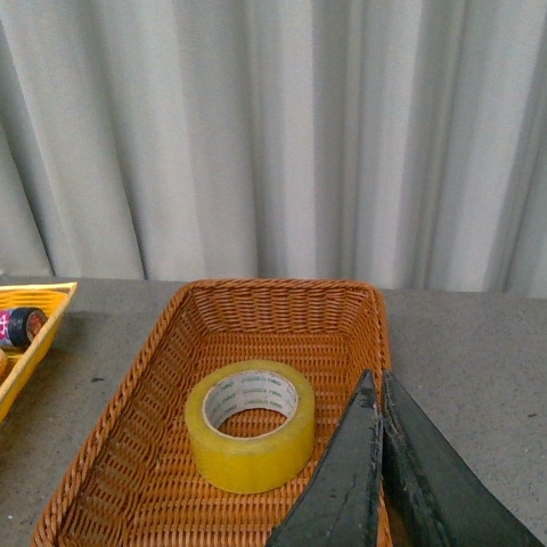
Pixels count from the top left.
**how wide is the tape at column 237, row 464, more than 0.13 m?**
nope

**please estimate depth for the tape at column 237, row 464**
Depth: 348 mm.

